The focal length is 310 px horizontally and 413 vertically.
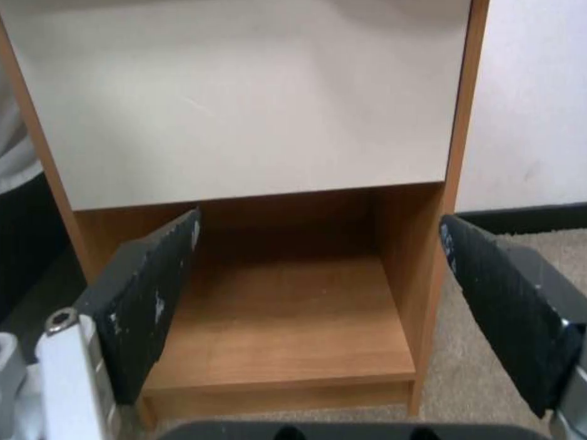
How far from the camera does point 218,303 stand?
490mm

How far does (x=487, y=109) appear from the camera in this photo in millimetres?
572

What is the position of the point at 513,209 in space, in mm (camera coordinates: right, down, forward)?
(478, -16, 651)

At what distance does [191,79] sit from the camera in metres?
0.247

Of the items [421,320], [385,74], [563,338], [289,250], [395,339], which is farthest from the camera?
[289,250]

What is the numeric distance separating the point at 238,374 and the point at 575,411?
382mm

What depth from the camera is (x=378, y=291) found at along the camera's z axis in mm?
484

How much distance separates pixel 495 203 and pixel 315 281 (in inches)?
17.20

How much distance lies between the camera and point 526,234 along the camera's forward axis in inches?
26.24

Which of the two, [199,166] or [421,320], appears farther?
[421,320]

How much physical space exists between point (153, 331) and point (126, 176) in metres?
0.230

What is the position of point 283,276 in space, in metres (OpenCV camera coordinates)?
(-0.018, 0.073, 0.525)

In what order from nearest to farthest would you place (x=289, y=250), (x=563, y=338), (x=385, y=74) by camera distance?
(x=563, y=338)
(x=385, y=74)
(x=289, y=250)

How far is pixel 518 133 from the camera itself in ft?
1.934

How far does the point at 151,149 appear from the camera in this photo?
0.888ft

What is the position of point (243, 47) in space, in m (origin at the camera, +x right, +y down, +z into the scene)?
(-0.040, -0.102, 0.238)

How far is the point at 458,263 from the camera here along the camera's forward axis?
0.102 meters

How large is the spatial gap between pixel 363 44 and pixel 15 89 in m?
0.290

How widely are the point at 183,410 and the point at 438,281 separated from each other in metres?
0.364

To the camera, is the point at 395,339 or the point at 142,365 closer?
the point at 142,365

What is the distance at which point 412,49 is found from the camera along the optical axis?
0.238 meters

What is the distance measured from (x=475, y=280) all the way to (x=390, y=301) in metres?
0.393
